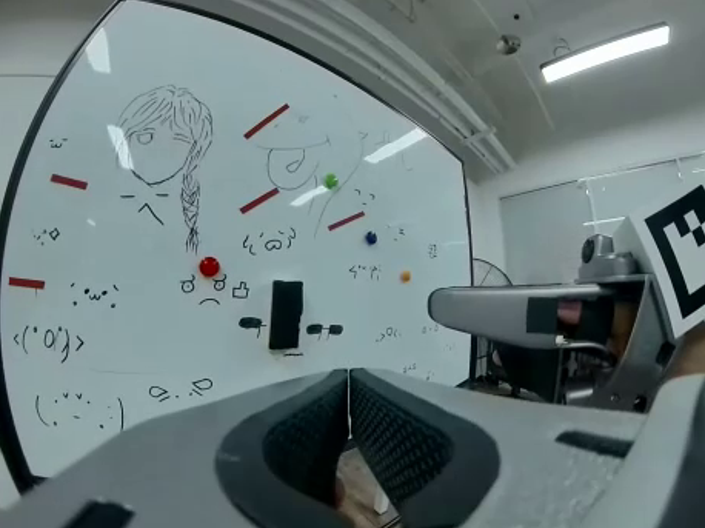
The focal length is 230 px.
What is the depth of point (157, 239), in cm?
27.9
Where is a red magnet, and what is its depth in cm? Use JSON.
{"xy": [208, 267], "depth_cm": 31.1}
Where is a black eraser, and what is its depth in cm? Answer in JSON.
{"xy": [287, 316], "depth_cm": 36.8}
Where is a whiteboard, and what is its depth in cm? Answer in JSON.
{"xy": [142, 362], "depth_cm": 24.7}
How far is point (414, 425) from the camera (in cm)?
6.5
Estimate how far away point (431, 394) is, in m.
0.078
